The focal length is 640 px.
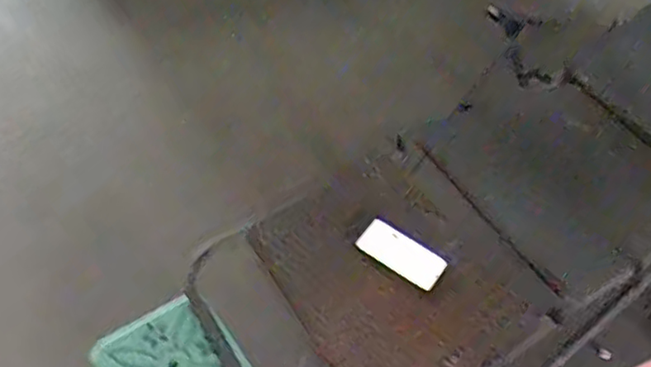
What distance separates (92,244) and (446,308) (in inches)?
37.14

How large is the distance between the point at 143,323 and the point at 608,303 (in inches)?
31.64

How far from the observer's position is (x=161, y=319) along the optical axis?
1.089m

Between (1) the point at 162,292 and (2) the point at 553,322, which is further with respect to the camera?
(1) the point at 162,292

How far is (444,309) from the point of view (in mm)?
1159

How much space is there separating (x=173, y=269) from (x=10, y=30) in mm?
783

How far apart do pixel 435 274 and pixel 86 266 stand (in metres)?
0.930

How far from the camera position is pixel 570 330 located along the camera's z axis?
3.675 ft

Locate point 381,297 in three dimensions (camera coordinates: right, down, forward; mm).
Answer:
(102, 210, 1168)

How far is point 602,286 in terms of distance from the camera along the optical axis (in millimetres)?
1096

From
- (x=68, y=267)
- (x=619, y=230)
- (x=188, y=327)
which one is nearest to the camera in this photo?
(x=619, y=230)

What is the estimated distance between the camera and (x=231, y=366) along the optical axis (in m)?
1.065

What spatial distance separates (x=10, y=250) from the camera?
1.689 metres

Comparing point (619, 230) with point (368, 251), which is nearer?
point (619, 230)

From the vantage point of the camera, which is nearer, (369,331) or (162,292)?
(369,331)

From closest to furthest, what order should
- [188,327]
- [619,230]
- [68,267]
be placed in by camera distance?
[619,230] → [188,327] → [68,267]

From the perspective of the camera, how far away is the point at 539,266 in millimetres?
1079

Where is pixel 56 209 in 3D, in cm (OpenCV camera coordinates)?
(-69.3, 6.7, 163.7)

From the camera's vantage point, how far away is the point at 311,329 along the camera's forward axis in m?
1.192

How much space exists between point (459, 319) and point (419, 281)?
0.103 metres

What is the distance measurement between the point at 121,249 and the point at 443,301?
2.894 feet

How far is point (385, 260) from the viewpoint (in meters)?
1.172

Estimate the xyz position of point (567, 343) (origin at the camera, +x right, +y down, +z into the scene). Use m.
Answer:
(0.435, 0.288, 1.144)
